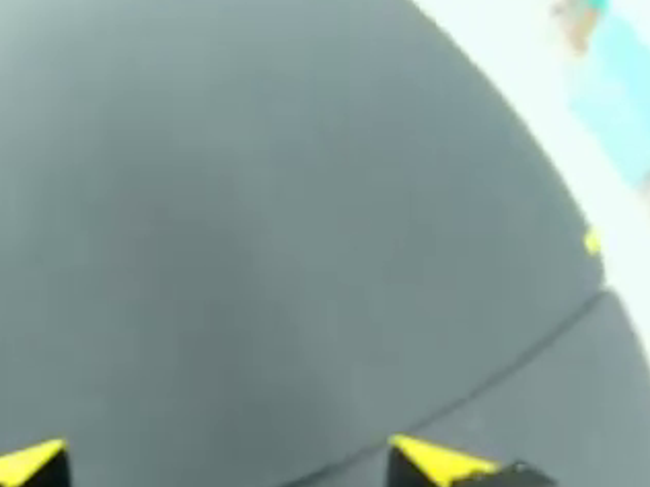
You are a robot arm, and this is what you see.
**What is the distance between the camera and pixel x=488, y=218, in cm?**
Along the camera's viewing axis, pixel x=488, y=218 is 35.5 cm out.

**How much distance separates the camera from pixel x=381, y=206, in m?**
Pixel x=381, y=206 is at a depth of 0.341 m.

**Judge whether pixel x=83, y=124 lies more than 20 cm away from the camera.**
Yep

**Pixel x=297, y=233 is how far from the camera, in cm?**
The distance between the lens and pixel x=297, y=233 is 32.1 cm.

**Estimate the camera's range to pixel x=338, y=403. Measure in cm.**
Pixel x=338, y=403 is at a depth of 27.8 cm.

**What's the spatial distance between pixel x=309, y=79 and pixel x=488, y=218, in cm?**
The vector from pixel x=309, y=79 to pixel x=488, y=218 has a length of 19.8 cm.

